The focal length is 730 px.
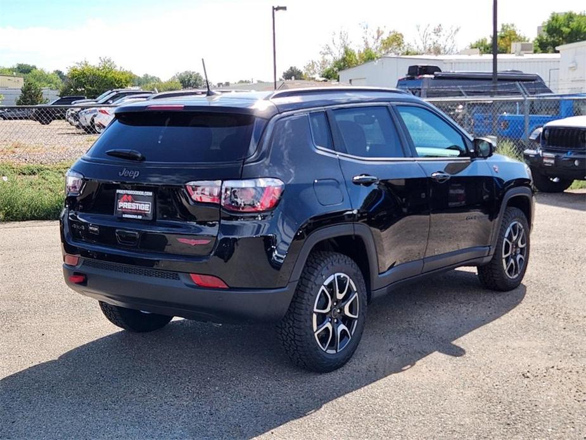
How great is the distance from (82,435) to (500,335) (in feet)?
10.3

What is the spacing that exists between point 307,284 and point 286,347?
17.2 inches

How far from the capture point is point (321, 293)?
4.63 meters

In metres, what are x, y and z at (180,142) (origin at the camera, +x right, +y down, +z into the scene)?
(-0.69, -0.48, 4.50)

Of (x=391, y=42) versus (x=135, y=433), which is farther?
(x=391, y=42)

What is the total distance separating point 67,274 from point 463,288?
3749 millimetres

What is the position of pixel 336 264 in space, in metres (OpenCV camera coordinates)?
(0.28, 0.28, 4.69)

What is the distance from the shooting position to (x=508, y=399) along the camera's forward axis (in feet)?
14.4

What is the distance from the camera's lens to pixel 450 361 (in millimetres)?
4988

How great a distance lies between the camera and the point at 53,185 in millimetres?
12586

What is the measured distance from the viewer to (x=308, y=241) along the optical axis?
4.43 metres

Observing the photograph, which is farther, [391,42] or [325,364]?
[391,42]

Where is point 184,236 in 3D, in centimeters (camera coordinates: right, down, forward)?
(-63, 10, 425)

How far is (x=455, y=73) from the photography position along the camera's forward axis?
27.2 meters

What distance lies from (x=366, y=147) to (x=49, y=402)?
2647 mm

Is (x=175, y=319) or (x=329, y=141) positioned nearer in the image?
(x=329, y=141)

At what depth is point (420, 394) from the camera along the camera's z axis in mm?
4469

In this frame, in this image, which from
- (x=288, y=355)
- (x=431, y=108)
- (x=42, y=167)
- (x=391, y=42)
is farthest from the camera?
(x=391, y=42)

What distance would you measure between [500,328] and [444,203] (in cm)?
107

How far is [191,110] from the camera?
455cm

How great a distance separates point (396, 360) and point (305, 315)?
902mm

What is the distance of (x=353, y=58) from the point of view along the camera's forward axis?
7525 cm

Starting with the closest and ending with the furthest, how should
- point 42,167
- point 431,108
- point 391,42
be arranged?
point 431,108 → point 42,167 → point 391,42
